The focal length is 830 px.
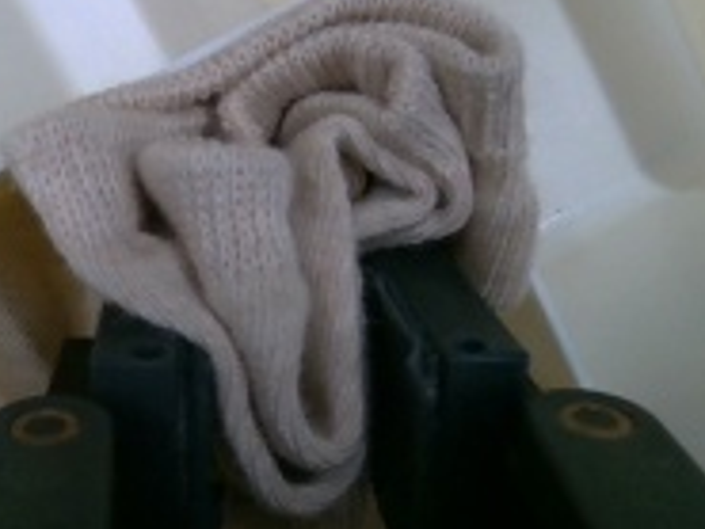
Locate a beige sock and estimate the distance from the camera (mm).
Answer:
(306, 203), 83 mm

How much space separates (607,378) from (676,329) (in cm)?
1.5

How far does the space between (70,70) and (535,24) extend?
0.257 feet

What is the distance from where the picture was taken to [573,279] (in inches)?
6.07

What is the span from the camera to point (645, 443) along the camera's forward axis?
73 millimetres

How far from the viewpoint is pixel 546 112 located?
5.86 inches

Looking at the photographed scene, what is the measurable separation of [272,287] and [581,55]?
91 millimetres

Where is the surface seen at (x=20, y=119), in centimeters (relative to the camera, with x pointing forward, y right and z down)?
(12.5, -5.3, -2.3)

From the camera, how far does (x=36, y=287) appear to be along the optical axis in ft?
0.423

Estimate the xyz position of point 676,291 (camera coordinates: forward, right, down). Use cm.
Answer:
(16.0, 5.6, 0.5)

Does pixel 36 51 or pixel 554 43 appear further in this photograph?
pixel 554 43

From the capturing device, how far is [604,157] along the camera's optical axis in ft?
0.501

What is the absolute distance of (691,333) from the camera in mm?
162

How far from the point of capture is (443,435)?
7.7cm

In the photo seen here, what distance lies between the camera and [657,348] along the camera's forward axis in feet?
0.526

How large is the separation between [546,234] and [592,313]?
0.056ft
